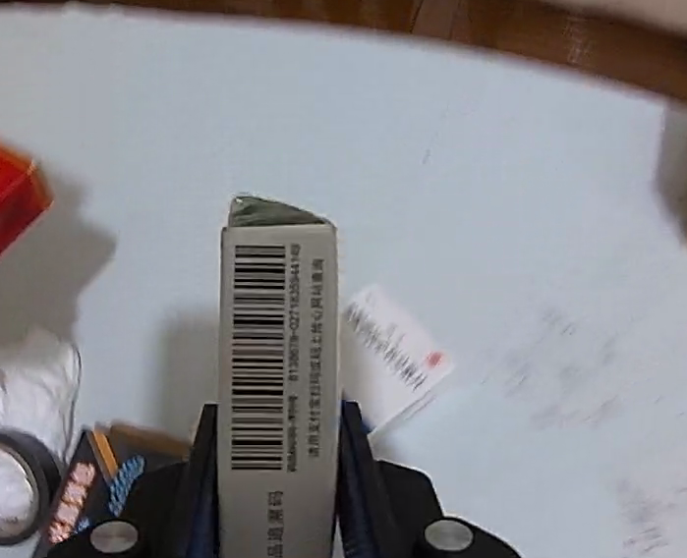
Operator: How far is pixel column 574, row 211 from where the picture was taken? Round it.
Robot: Estimated at 14 inches.
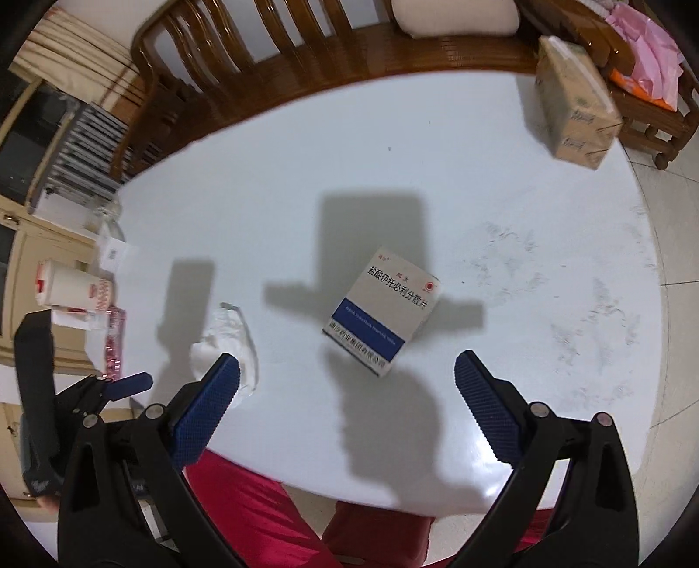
Operator: How far is pixel column 215, row 196 from where the picture was taken? Round it.
Robot: Estimated at 13 inches.
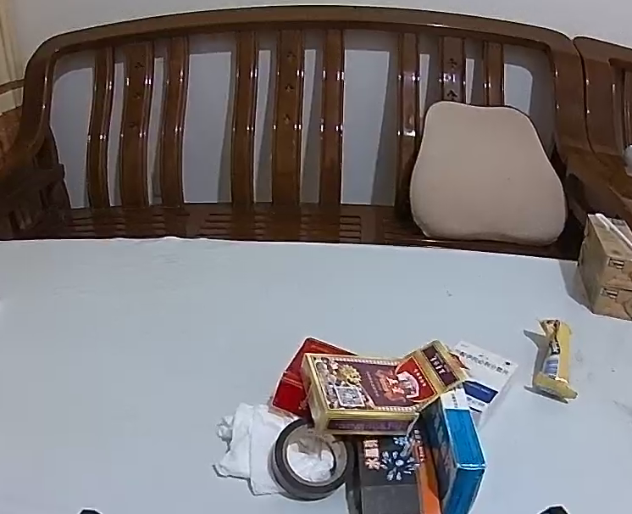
Operator: How far is pixel column 206, row 114 from where the picture was taken? Round it.
Robot: Estimated at 60 inches.
